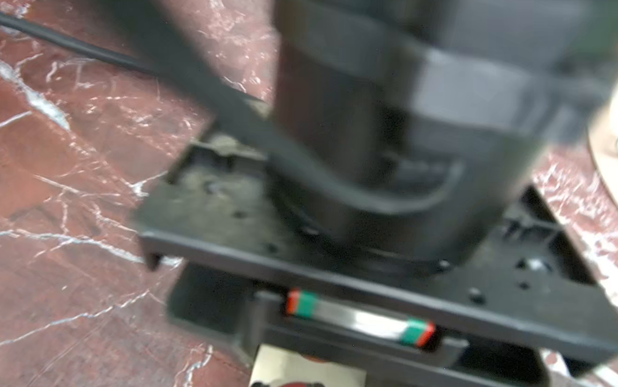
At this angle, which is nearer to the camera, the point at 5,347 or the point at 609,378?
the point at 5,347

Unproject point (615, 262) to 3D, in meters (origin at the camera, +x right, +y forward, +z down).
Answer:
(0.212, 0.231, 0.046)

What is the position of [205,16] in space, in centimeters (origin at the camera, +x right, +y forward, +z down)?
(-7.8, 24.1, -12.2)

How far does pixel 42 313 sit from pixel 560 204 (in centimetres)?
32.6

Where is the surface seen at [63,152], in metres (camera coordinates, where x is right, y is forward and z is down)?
(-0.137, 0.168, -0.021)

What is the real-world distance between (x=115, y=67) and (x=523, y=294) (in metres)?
0.24

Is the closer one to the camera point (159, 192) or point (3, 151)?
point (159, 192)

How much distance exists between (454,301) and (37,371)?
166 millimetres

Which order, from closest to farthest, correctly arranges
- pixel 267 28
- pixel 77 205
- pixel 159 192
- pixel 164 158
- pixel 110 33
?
pixel 159 192, pixel 77 205, pixel 164 158, pixel 110 33, pixel 267 28

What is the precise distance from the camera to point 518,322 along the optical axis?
6.2cm

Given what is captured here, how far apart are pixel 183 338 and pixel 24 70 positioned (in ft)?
0.59

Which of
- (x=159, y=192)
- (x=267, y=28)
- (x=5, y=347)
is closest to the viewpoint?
(x=159, y=192)

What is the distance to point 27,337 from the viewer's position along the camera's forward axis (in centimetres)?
12.7

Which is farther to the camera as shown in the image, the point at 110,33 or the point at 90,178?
the point at 110,33

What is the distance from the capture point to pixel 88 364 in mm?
128

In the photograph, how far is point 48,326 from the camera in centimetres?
13.0

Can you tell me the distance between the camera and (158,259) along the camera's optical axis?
0.07 meters

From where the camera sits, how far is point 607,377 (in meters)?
0.19

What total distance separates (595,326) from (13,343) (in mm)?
199

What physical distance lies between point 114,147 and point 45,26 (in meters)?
0.10

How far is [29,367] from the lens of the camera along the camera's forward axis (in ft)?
0.40

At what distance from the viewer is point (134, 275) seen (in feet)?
0.49

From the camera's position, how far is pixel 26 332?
0.13 metres
